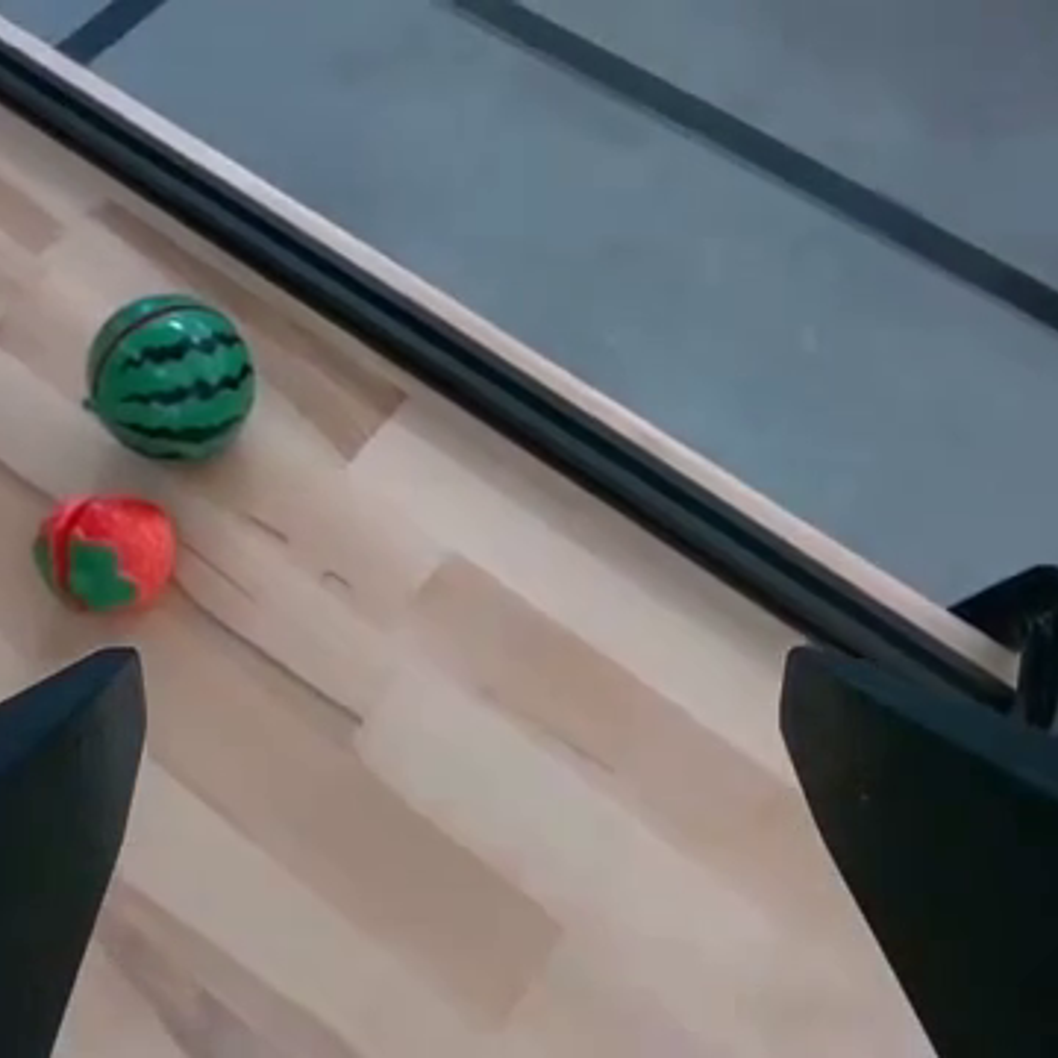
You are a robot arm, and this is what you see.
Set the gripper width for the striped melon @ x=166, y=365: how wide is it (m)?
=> 0.059 meters.
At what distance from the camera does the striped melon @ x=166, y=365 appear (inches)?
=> 13.5 inches.
